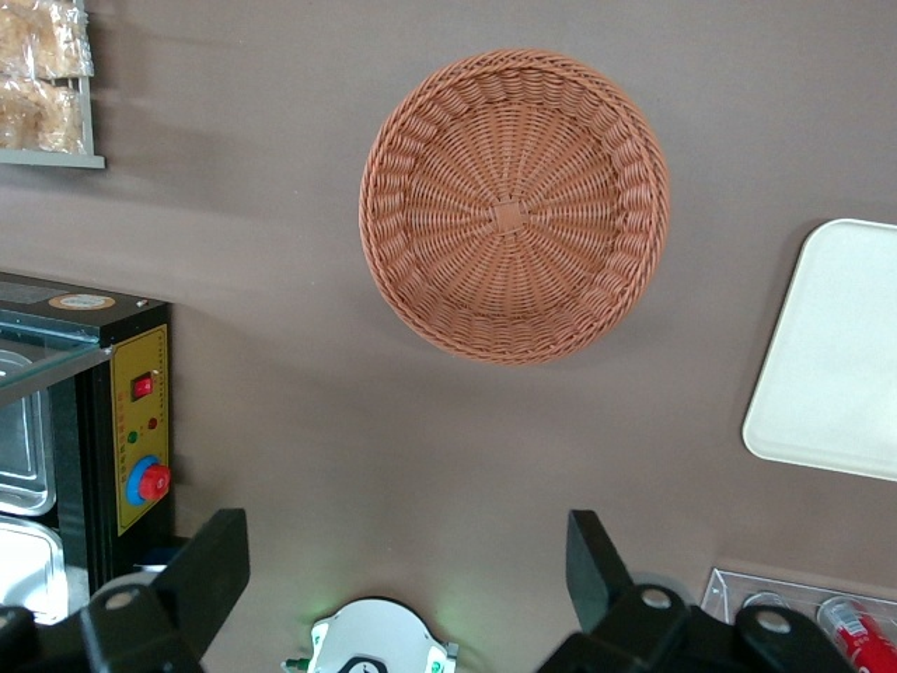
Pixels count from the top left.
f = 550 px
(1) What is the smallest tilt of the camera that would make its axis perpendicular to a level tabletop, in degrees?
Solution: around 17 deg
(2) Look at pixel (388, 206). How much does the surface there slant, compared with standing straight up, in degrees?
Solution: around 34 deg
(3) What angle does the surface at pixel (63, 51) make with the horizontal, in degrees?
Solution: around 14 deg
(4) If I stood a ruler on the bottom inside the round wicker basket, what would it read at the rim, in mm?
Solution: around 45 mm
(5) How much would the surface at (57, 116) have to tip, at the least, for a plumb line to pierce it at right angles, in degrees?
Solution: around 19 deg
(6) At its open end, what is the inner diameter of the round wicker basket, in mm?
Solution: around 273 mm
